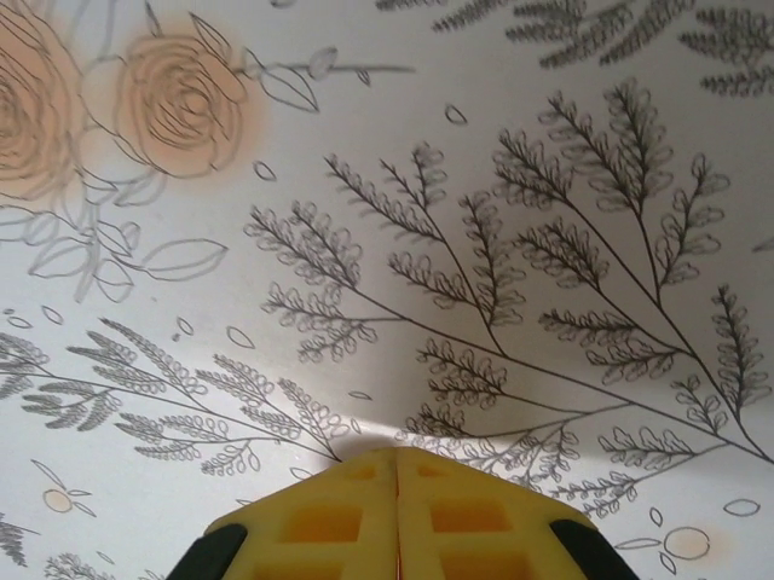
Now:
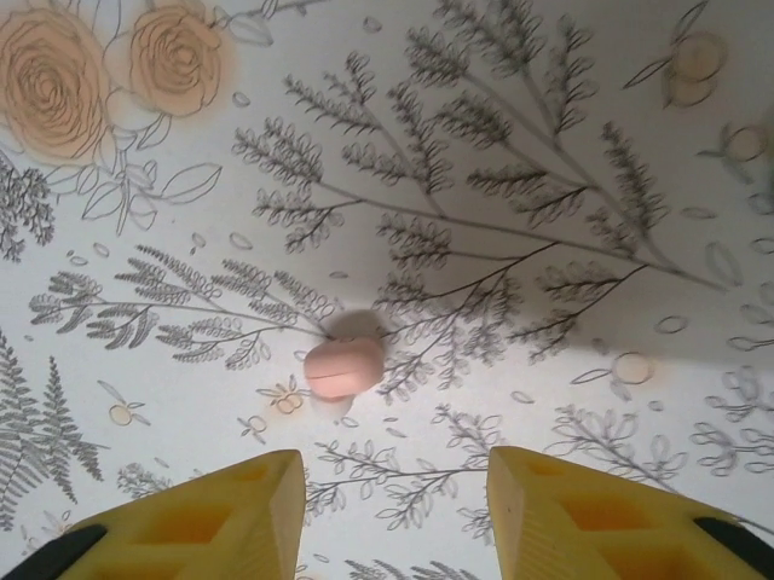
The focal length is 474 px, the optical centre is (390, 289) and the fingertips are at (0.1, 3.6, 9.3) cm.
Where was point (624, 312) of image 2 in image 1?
[692, 486]
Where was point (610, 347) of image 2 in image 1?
[667, 519]
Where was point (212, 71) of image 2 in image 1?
[229, 130]
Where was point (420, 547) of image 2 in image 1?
out of view
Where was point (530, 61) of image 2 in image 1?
[647, 198]
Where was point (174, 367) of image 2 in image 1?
[135, 461]
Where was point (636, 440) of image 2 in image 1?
out of view
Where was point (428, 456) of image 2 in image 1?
out of view
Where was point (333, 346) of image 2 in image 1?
[341, 469]
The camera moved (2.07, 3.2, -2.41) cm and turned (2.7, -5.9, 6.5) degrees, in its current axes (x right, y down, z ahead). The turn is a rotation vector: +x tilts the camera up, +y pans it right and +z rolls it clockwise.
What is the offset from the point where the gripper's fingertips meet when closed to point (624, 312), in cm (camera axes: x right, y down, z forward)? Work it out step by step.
Same point in image 1: (692, 486)
Lens distortion: small
With the camera's turn undone = (692, 486) rotated by (-2.7, 5.9, -6.5) degrees = (798, 487)
Parallax in y = 487 - 312 = 175 px
Pixels from centre = 487 - 289 = 198 px
Depth = (focal length * move down - pixels from centre * move ahead) / parallax = (474 * 3.2 - 198 * (-2.41)) / 175 = (1516.8 - (-477.18)) / 175 = 1993.98 / 175 = 11.4 cm
Right of the camera = (x - centre x) * depth / focal length = (624 - 390) * 11.4 / 474 = 5.6 cm
Down from the camera = (y - centre y) * depth / focal length = (312 - 289) * 11.4 / 474 = 0.6 cm
From the fingertips = (right, down, depth) - fingertips = (5.6, 0.6, 11.4) - (0.1, 3.6, 9.3) = (5.5, -3.0, 2.1) cm
Between the fingers? no
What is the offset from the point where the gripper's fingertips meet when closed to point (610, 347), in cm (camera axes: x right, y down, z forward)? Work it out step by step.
Same point in image 1: (667, 519)
Lens distortion: small
With the camera's turn undone = (667, 519) rotated by (-2.7, 5.9, -6.5) degrees = (774, 526)
Parallax in y = 526 - 347 = 179 px
Pixels from centre = 526 - 289 = 237 px
Depth = (focal length * move down - pixels from centre * move ahead) / parallax = (474 * 3.2 - 237 * (-2.41)) / 179 = (1516.8 - (-571.17)) / 179 = 2087.97 / 179 = 11.7 cm
Right of the camera = (x - centre x) * depth / focal length = (610 - 390) * 11.7 / 474 = 5.4 cm
Down from the camera = (y - centre y) * depth / focal length = (347 - 289) * 11.7 / 474 = 1.4 cm
From the fingertips = (right, down, depth) - fingertips = (5.4, 1.4, 11.7) - (0.1, 3.6, 9.3) = (5.3, -2.2, 2.4) cm
Between the fingers? no
